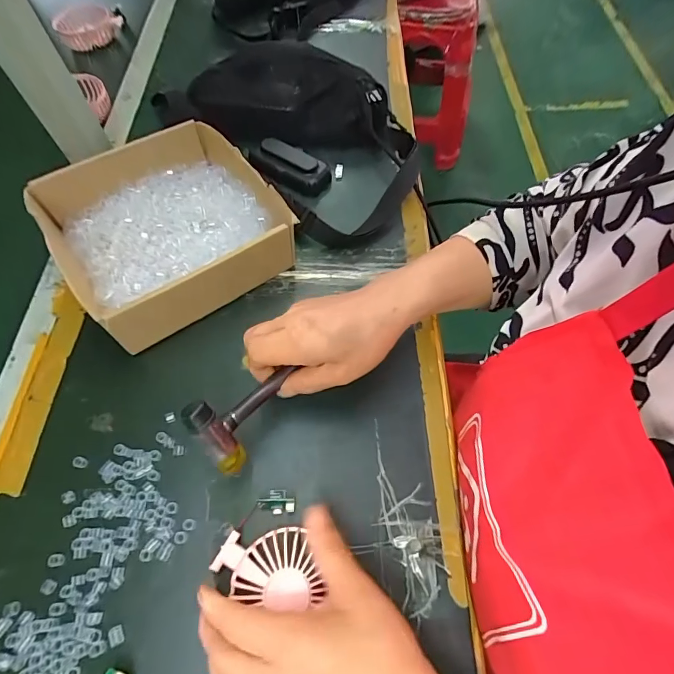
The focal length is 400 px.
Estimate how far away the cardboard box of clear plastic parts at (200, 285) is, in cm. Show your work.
Opposite edges: (63, 280), (258, 174)
Real size ~ 24.2 cm
Size in the image = sqrt((258 - 63)**2 + (280 - 174)**2) = 222 px
Distance = focal length * real size / size in the image = 400 * 24.2 / 222 = 43.6 cm
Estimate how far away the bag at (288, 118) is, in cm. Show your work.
Opposite edges: (198, 74), (392, 220)
Real size ~ 31.0 cm
Size in the image = sqrt((392 - 198)**2 + (220 - 74)**2) = 243 px
Distance = focal length * real size / size in the image = 400 * 31.0 / 243 = 51.0 cm
